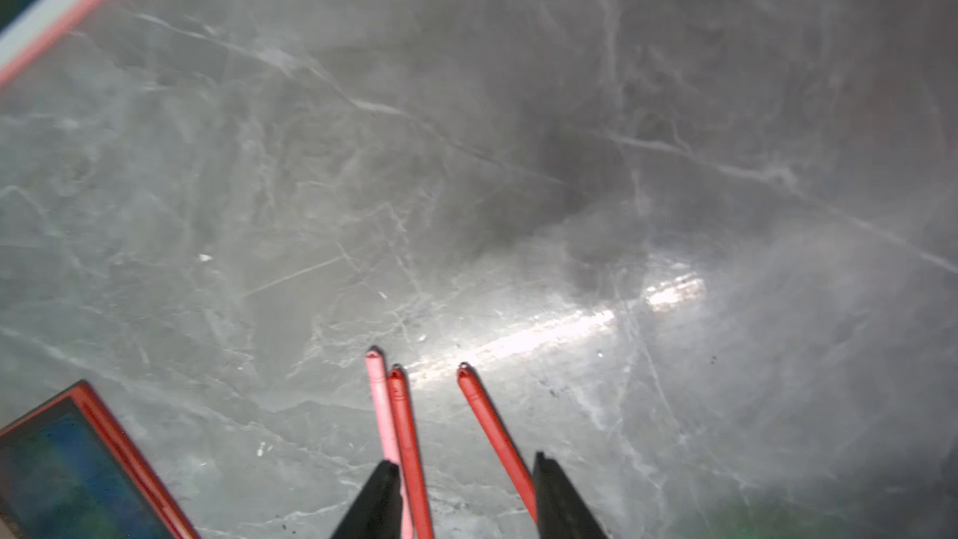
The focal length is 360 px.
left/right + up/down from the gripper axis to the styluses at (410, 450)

The gripper should go 2.0 centimeters to the left and 7.5 centimeters down.

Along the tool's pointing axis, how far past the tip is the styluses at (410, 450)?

Around 7.2 centimeters to go.

